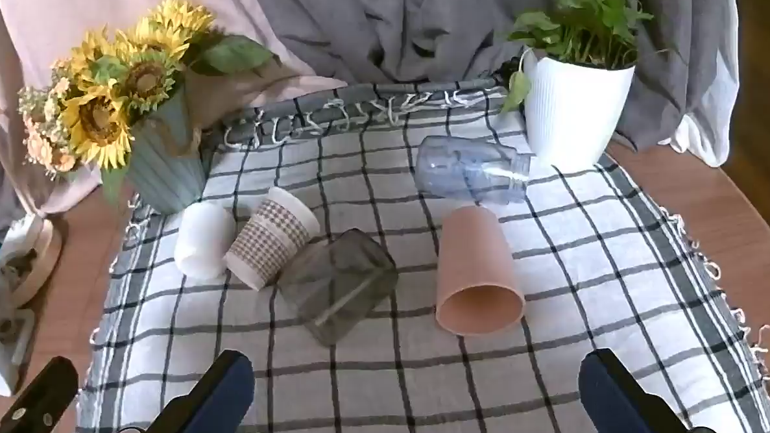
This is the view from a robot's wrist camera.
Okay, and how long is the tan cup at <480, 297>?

0.117 m.

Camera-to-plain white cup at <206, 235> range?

0.387 m.

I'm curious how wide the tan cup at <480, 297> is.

0.064 m.

